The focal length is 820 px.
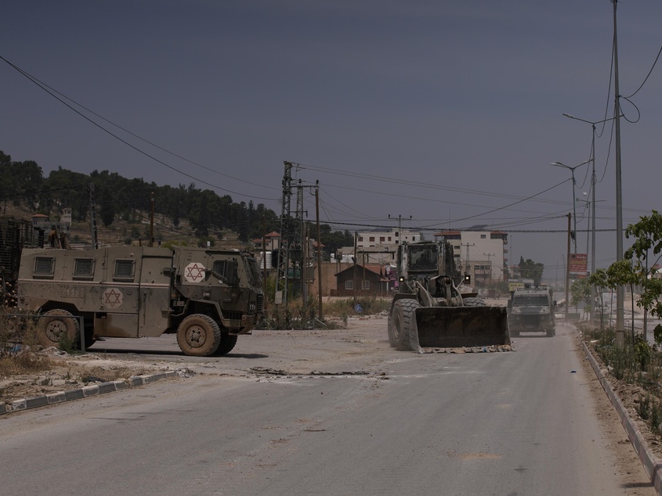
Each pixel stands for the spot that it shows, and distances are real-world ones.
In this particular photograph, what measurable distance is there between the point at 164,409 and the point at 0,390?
113 inches

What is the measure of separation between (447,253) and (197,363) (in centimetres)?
1214

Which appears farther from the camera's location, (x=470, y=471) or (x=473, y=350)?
(x=473, y=350)

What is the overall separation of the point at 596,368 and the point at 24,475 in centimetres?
1560

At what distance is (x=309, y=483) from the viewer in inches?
301

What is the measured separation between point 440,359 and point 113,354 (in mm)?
9195

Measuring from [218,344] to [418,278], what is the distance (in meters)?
9.12

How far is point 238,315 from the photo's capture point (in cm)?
2324

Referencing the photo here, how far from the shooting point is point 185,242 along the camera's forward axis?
6386 centimetres

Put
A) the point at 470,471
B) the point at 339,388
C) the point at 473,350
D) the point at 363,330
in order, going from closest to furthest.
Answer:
the point at 470,471 → the point at 339,388 → the point at 473,350 → the point at 363,330

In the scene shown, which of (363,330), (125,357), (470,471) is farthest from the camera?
(363,330)

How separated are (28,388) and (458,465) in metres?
8.59

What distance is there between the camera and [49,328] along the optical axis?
22.4 meters

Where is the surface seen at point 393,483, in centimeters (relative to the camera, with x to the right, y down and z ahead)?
(58, 219, 764)

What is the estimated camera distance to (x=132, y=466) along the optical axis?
8.22 meters

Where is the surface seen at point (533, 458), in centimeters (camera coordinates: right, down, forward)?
(220, 229, 900)

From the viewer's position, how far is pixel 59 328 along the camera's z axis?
22410 millimetres

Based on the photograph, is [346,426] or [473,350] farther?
[473,350]

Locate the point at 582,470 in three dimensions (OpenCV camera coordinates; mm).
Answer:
(2551, 2262, 8409)

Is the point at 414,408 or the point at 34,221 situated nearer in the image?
the point at 414,408

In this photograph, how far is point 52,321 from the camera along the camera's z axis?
22.5 metres

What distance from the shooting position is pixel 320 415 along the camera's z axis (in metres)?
12.1

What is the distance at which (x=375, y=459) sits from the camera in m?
8.78
